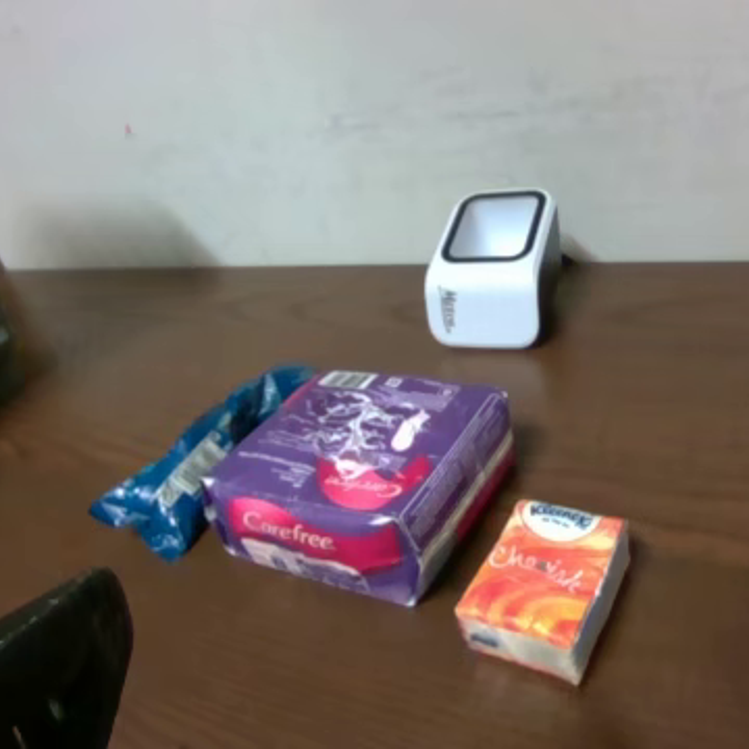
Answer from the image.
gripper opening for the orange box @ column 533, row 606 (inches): 2.1
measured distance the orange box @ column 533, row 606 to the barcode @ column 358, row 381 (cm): 17.1
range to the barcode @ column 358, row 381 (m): 0.389
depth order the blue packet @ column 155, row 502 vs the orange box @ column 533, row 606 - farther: blue packet
